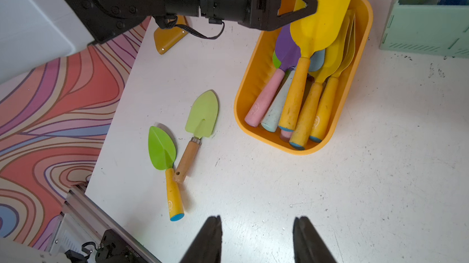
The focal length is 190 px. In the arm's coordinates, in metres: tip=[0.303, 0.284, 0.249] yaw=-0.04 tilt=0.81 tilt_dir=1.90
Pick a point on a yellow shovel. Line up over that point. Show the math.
Yellow shovel: at (327, 9)
Going straight down, the gripper lands at: (314, 194)
Gap right in the picture: about 0.045 m
Gap up in the picture: about 0.235 m
Picture right, in the arm's axes = (cos(yaw), sin(yaw)) = (cos(-0.04), sin(-0.04)) = (0.999, -0.040)
Picture up, in the arm's axes = (-sin(yaw), cos(yaw)) = (0.040, 0.999)
Move = gap right * picture right + gap up * picture up = 0.045 * (0.999, -0.040) + 0.235 * (0.040, 0.999) = (0.054, 0.233) m
Goal = tip + move = (0.303, 0.284) + (0.054, 0.233) = (0.357, 0.517) m
Distance to move = sqrt(0.054^2 + 0.233^2) = 0.239 m
Lined up to begin with (within 0.02 m)? 0.239 >= 0.02, so no
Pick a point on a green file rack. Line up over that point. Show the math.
Green file rack: at (457, 30)
Going straight down, the gripper lands at: (314, 194)
Gap right in the picture: about 0.193 m
Gap up in the picture: about 0.192 m
Picture right, in the arm's axes = (cos(yaw), sin(yaw)) = (cos(-0.04), sin(-0.04)) = (0.999, -0.040)
Picture up, in the arm's axes = (-sin(yaw), cos(yaw)) = (0.040, 0.999)
Move = gap right * picture right + gap up * picture up = 0.193 * (0.999, -0.040) + 0.192 * (0.040, 0.999) = (0.200, 0.184) m
Goal = tip + move = (0.303, 0.284) + (0.200, 0.184) = (0.503, 0.468) m
Distance to move = sqrt(0.200^2 + 0.184^2) = 0.272 m
Lined up to begin with (within 0.02 m)? 0.272 >= 0.02, so no
